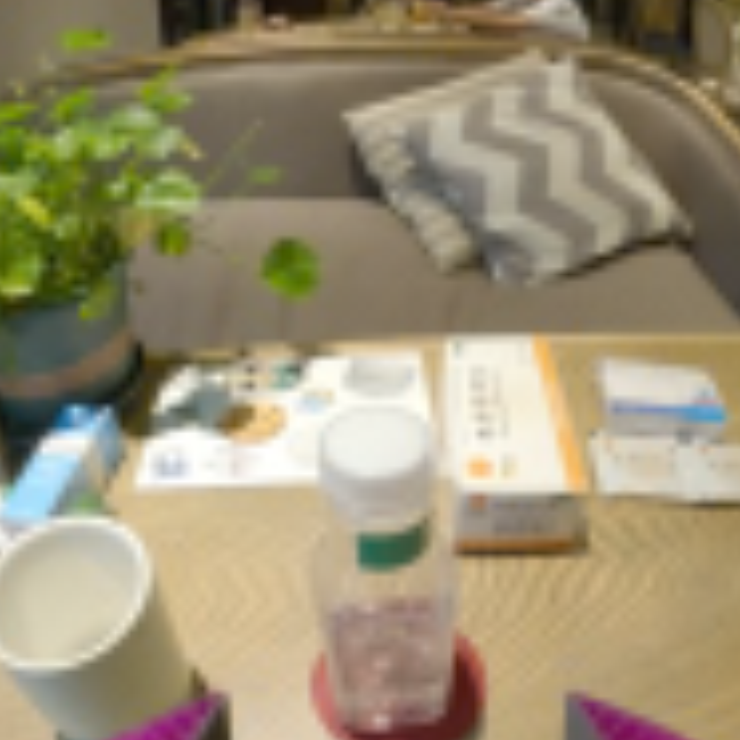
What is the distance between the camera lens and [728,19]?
116.75 inches

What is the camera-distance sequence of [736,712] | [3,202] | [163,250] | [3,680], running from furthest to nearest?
[163,250]
[3,202]
[3,680]
[736,712]

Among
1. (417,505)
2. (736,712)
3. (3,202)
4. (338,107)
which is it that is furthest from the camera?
(338,107)

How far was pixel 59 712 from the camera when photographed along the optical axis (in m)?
0.254

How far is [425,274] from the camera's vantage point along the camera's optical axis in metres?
1.153

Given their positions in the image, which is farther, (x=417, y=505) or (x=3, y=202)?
(x=3, y=202)

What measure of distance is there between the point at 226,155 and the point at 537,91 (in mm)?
637

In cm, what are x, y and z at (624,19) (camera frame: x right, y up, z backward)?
(216.2, 313.0, -524.8)

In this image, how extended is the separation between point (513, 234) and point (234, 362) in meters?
0.696

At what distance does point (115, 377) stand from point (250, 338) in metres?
0.507

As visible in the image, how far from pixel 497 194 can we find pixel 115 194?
807 mm

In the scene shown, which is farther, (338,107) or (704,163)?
(338,107)

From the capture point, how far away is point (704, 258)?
46.09 inches

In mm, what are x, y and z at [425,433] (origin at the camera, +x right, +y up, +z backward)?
(19, -22, -241)

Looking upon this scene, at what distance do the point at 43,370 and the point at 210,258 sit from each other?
2.568 feet

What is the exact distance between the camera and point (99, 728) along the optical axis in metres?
0.263

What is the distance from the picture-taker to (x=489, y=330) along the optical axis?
3.344ft

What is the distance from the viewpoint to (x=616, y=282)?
111.7cm

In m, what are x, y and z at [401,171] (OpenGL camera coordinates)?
(0.057, 0.376, -1.275)

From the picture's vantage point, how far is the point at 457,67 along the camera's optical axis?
1.329 m

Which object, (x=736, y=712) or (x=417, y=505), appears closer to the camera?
(x=417, y=505)

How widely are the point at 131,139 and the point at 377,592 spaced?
0.323 meters

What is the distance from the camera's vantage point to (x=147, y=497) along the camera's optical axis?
45.0 cm
